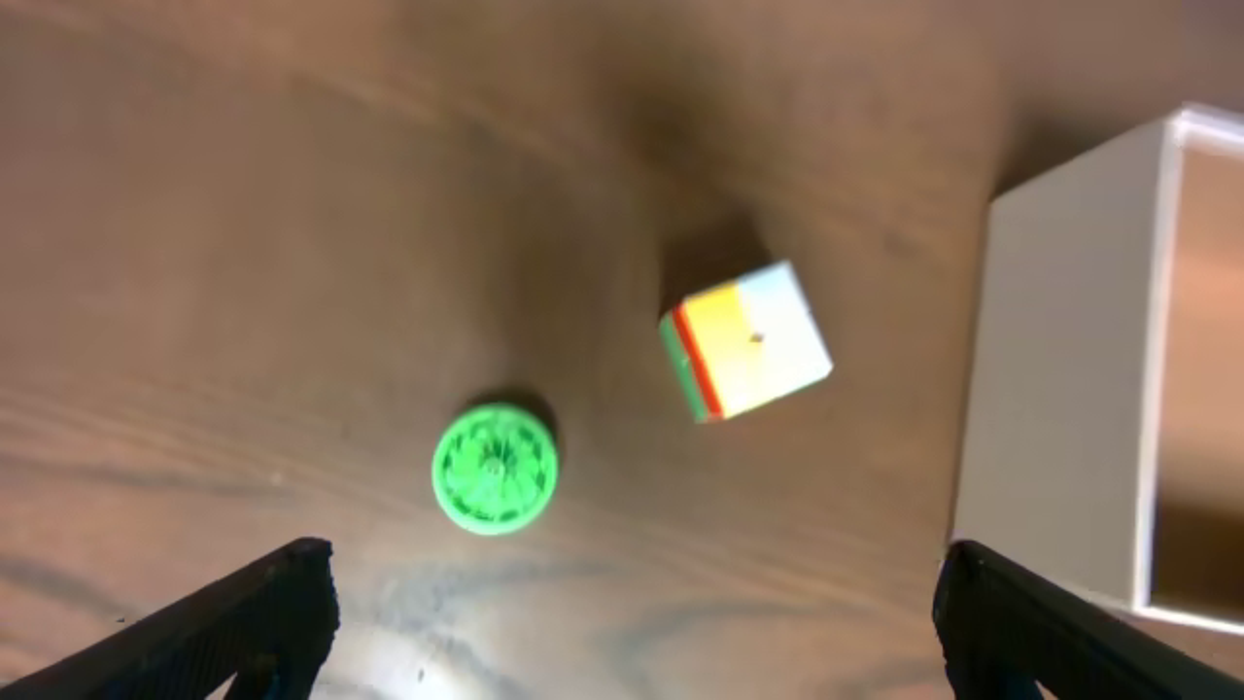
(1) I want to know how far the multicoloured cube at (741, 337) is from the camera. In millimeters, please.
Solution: 254mm from the camera.
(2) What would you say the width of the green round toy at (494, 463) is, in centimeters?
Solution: 5.0cm wide.
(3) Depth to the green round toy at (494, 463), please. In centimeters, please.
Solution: Estimated at 25.8cm.
